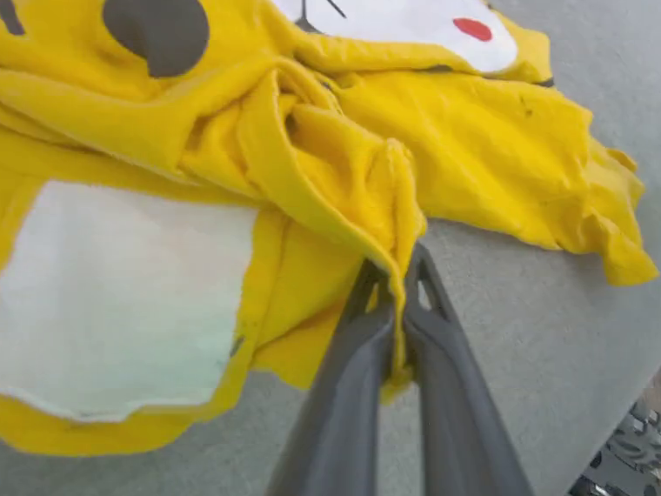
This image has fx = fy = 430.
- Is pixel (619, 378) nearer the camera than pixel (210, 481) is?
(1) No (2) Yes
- (1) No
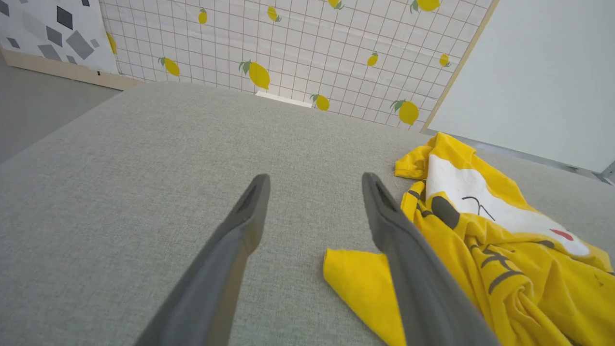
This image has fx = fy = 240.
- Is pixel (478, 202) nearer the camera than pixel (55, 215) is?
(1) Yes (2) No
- (2) No
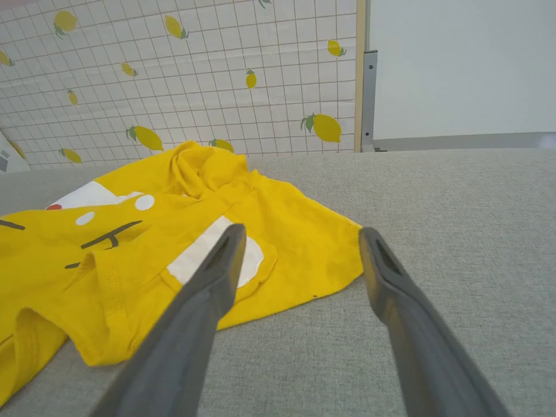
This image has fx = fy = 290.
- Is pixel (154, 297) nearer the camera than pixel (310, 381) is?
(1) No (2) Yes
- (1) No
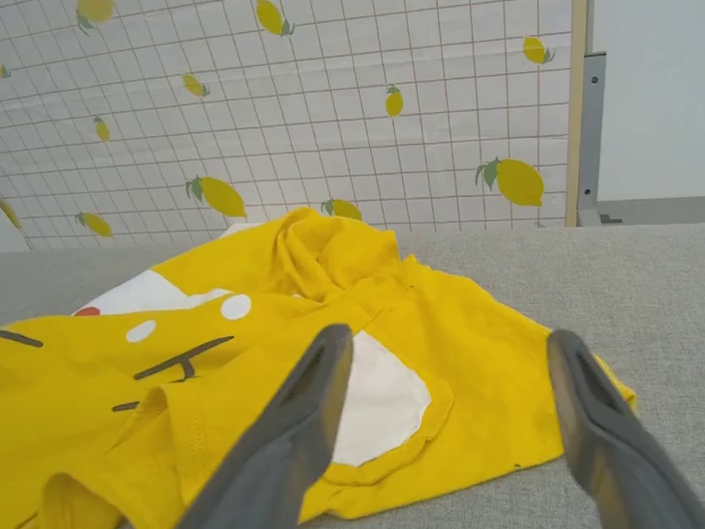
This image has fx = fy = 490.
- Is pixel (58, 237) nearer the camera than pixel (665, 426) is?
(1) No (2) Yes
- (1) No
